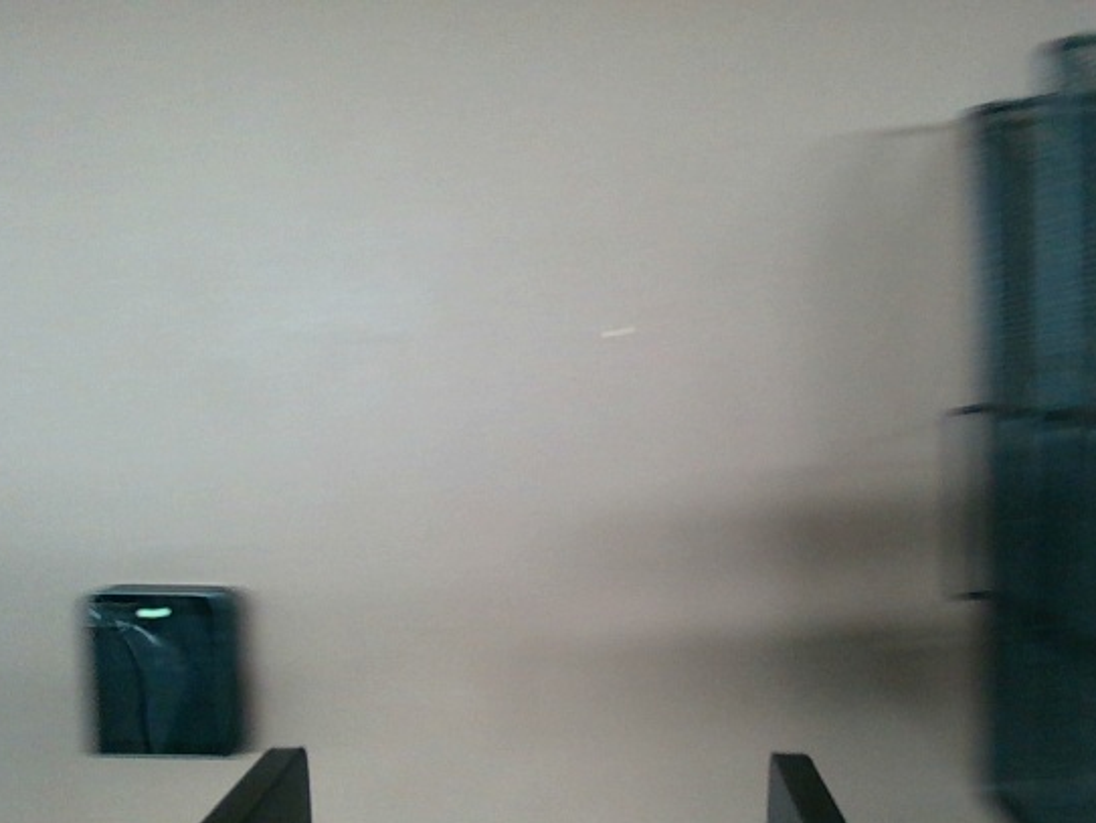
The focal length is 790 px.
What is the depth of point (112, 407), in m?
0.37
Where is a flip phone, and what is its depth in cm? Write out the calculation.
Pixel: (162, 672)
Edge pixels: (165, 587), (165, 755)
Apparent size = 755 - 587 = 168 px
Physical size ≈ 8.5 cm
Depth = focal length * physical size / apparent size = 790 * 8.5 / 168 = 40.0 cm
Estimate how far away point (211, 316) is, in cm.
36.6
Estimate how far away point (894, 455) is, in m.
0.37
